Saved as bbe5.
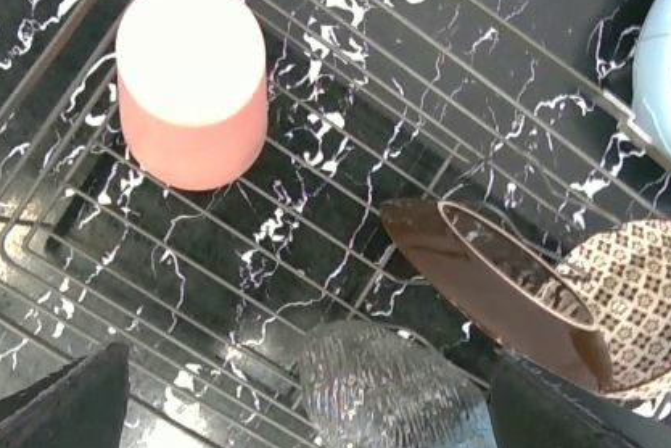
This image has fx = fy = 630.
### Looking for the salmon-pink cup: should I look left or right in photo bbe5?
Left.

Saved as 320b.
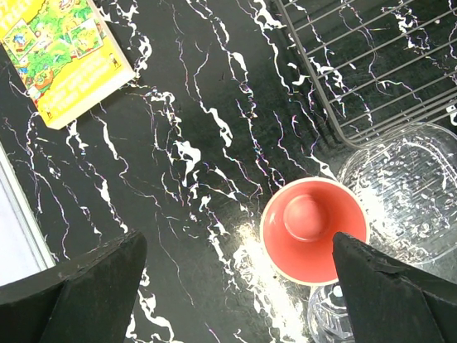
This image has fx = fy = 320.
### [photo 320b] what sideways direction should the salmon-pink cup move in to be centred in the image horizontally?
Left.

